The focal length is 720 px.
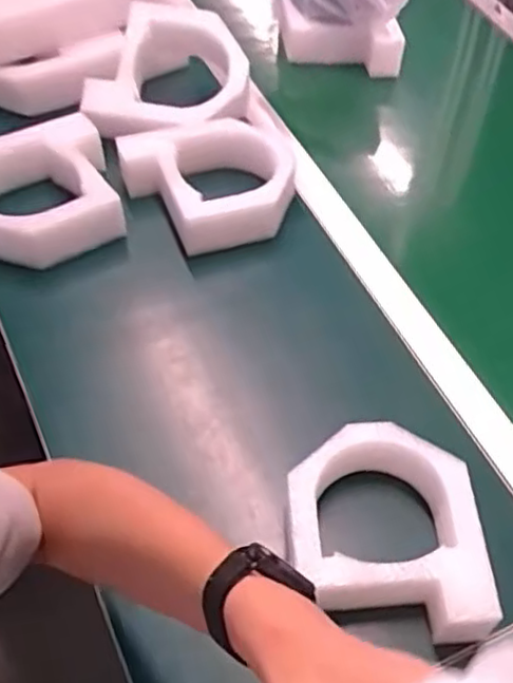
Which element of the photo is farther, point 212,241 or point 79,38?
point 79,38

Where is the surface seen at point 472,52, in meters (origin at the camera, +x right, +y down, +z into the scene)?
(0.364, -0.477, 1.261)

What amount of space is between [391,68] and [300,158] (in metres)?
0.239

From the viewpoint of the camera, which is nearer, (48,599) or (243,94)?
(243,94)

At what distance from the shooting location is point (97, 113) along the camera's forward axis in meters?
0.811

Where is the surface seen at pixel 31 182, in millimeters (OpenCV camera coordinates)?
(-228, -158, 794)

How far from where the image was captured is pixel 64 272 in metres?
0.722

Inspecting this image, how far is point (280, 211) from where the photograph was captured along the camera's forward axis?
0.755 m

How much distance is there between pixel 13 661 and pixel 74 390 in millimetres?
690

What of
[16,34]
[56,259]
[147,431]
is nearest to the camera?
[147,431]

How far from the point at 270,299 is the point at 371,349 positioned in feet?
0.361

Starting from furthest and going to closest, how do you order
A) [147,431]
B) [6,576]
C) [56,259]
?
[56,259] → [147,431] → [6,576]

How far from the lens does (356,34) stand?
0.960m

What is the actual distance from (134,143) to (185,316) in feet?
0.667

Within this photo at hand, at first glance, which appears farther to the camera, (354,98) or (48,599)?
(48,599)

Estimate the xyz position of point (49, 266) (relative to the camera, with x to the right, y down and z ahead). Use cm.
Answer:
(-20.1, -6.9, 74.6)

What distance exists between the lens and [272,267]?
726 mm

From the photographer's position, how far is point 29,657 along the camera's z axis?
1.148 meters

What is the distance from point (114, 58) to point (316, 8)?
26.9cm

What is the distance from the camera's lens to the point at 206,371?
682 millimetres

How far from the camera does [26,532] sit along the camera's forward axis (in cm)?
39.3

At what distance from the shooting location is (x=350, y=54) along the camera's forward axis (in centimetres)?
98.3

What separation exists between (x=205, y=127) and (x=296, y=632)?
637 mm
